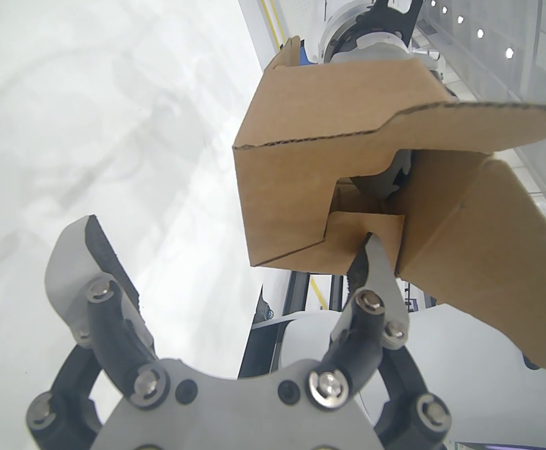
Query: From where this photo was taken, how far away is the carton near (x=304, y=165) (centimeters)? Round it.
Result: It's roughly 8 centimeters from the lens.
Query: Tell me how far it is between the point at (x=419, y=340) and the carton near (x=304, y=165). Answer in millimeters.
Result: roughly 477 millimeters
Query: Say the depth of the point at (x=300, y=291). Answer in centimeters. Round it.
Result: It's 237 centimeters away.
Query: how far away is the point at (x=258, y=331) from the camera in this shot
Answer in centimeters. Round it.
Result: Depth: 78 centimeters.
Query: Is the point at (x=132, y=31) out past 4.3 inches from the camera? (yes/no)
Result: yes
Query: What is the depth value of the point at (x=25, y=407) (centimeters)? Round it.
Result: Approximately 13 centimeters.
